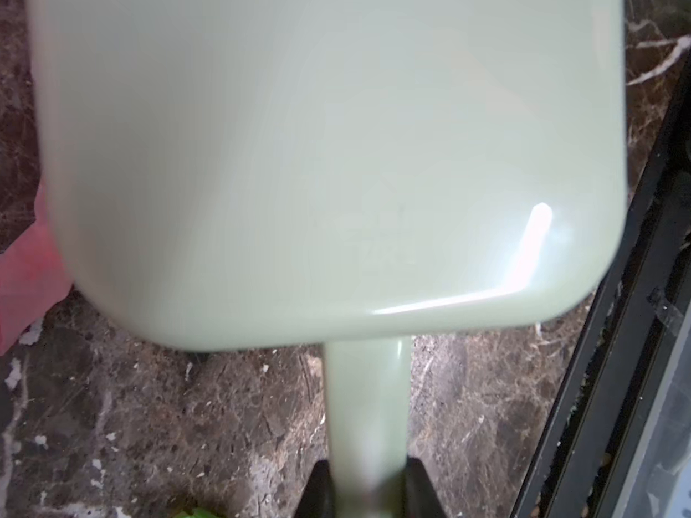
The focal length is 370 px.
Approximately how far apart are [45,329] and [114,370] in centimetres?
3.2

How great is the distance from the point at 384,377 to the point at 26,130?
187 millimetres

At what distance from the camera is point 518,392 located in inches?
7.72

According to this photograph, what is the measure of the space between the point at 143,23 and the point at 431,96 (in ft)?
0.141

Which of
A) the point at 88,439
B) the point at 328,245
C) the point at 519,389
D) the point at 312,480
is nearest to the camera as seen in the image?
the point at 328,245

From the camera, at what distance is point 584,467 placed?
20.0 cm

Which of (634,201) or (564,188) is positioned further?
(634,201)

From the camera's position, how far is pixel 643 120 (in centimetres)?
20.9

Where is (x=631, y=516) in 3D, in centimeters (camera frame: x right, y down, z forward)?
(16.3, 13.7, 20.0)

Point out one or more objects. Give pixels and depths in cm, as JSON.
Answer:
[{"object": "pale green dustpan", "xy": [326, 134], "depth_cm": 5.5}]

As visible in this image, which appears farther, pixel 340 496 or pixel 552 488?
pixel 552 488

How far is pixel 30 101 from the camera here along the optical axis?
0.558 ft

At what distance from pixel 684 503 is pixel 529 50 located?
27.9 cm

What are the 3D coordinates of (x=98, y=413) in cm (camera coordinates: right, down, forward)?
(-10.8, 6.4, 17.1)

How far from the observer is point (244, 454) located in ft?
0.583

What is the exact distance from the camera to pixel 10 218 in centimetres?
16.8

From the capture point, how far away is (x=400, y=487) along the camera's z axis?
3.32 inches

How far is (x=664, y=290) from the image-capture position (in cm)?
20.9
